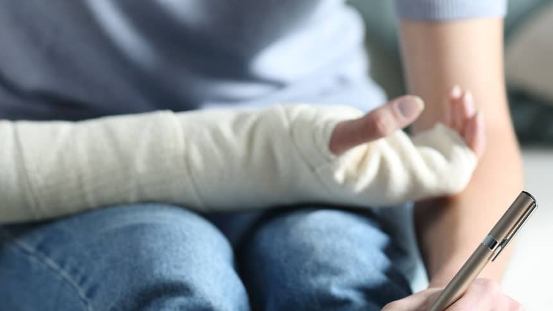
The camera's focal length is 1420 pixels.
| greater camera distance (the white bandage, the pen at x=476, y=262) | the white bandage |
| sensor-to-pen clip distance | 78.3 cm |
